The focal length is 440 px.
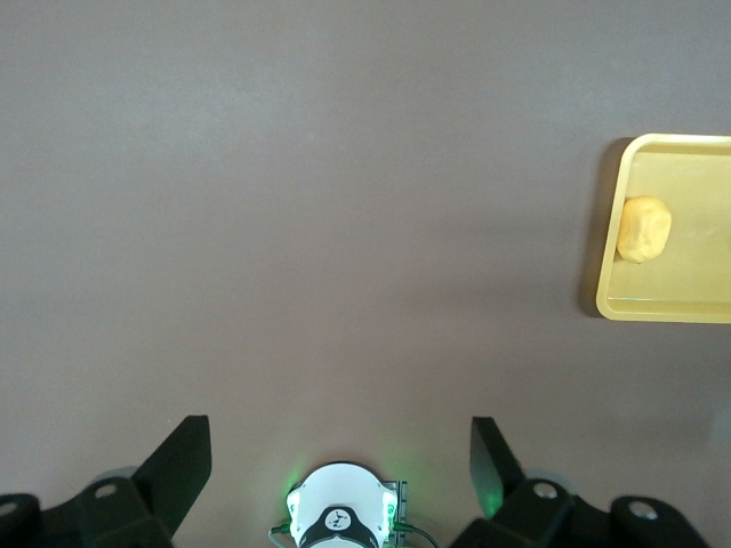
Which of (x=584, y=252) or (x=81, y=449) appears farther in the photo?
(x=81, y=449)

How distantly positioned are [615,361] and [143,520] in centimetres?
73.8

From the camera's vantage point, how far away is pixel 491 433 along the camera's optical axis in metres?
0.14

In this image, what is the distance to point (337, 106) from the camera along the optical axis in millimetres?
592

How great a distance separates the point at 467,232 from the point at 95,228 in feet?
1.77

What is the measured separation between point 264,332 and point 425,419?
0.959 feet

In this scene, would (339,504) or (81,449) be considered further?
(81,449)

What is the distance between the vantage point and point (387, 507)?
730 mm

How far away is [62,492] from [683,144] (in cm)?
111.2

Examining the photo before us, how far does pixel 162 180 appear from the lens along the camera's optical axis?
0.62m

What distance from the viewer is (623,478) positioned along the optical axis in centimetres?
73.7

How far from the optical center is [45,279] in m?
0.66

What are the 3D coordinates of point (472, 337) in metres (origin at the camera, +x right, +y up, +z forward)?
(0.158, -0.089, 0.676)

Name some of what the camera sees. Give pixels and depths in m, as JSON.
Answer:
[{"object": "tray", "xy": [685, 281], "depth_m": 0.654}]

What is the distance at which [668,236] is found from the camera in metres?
0.64

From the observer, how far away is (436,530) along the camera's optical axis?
771 mm

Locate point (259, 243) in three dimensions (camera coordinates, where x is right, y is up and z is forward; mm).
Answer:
(-158, 51, 642)

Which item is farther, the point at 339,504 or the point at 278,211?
the point at 339,504
